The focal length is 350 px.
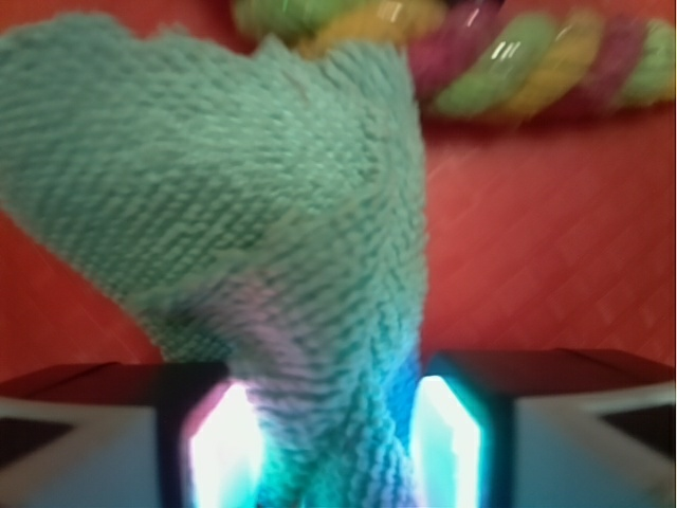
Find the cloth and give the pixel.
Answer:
(243, 191)

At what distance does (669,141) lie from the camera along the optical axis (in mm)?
76
